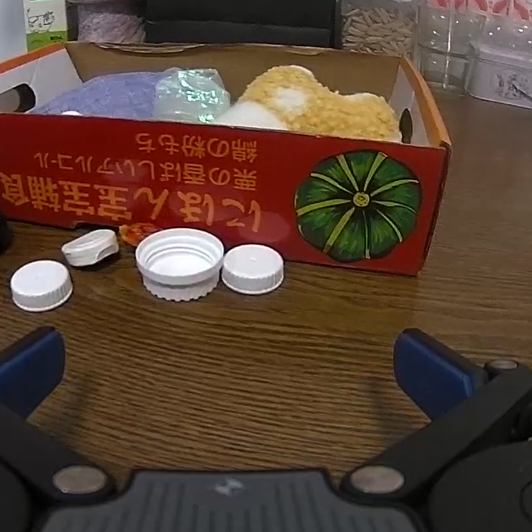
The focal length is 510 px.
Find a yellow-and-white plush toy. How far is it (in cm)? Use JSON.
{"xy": [288, 99], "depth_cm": 28.6}
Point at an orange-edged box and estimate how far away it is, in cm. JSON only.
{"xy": [315, 197], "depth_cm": 23.9}
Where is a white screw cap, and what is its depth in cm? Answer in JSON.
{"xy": [39, 286], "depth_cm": 22.6}
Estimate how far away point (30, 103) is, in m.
0.411
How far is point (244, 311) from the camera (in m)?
0.229
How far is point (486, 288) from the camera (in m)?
0.241
